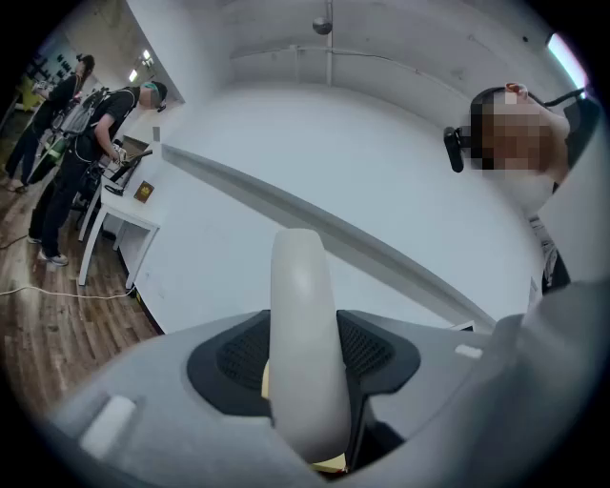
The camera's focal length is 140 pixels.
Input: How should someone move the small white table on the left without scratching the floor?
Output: Lift it by its frame with both hands instead of dragging its legs.
Input: depth of the spot at pixel <365, 203> relative to the point at <303, 324>, how much more
A rough figure will do.
Output: 26 inches
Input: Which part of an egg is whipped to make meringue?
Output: The egg whites
Input: Next, the distance between the spot at pixel <301, 180> and the spot at pixel <201, 161>. A rough figure will do.
Output: 44 inches
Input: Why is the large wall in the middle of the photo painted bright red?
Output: It isn't red; it's white.
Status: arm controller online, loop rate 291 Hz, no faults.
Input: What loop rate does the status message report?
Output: The reported loop rate is 291 Hz.
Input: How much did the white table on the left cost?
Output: The photo can't show what the table cost.
